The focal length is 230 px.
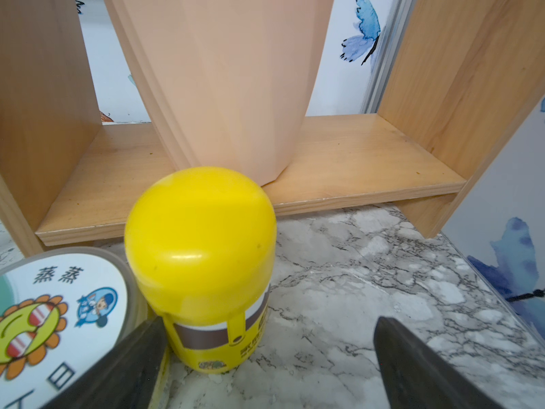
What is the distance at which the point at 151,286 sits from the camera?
0.291 feet

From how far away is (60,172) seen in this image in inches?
6.41

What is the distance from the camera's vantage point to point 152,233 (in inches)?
3.59

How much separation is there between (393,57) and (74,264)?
52.2 cm

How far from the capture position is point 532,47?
168mm

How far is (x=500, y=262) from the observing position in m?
0.252

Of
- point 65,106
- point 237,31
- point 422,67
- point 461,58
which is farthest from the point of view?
point 422,67

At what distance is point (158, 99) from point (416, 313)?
250mm

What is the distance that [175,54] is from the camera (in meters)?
0.106

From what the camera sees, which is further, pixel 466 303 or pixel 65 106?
pixel 466 303

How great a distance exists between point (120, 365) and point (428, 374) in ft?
0.307

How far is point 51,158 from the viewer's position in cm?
15.3

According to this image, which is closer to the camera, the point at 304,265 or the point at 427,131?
the point at 304,265

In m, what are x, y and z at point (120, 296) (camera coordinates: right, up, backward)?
(-0.070, -0.039, -0.102)

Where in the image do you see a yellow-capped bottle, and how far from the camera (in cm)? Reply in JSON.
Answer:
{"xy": [199, 241], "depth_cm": 9.1}

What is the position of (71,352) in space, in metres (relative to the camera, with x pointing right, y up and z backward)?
(-0.078, -0.053, -0.085)

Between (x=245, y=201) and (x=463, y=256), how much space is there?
0.894 feet

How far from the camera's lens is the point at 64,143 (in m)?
0.169
